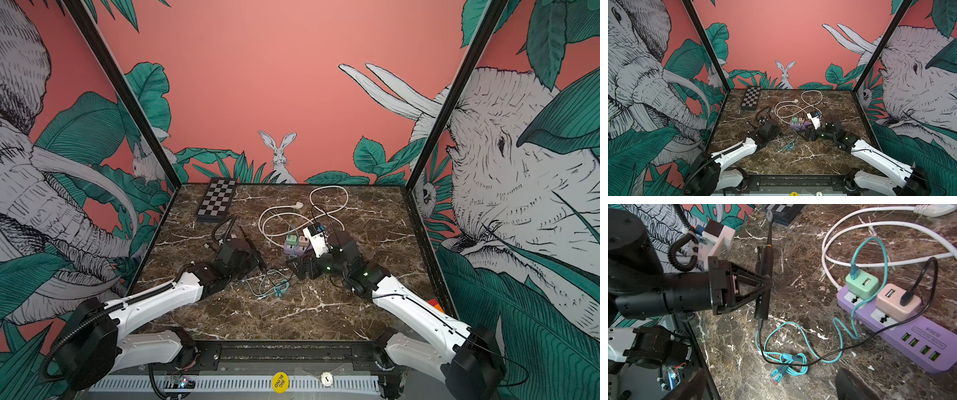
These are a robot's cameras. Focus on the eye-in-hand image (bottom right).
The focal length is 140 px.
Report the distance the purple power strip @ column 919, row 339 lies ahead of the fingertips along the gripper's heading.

Roughly 8.6 cm.

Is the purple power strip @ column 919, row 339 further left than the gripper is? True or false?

False

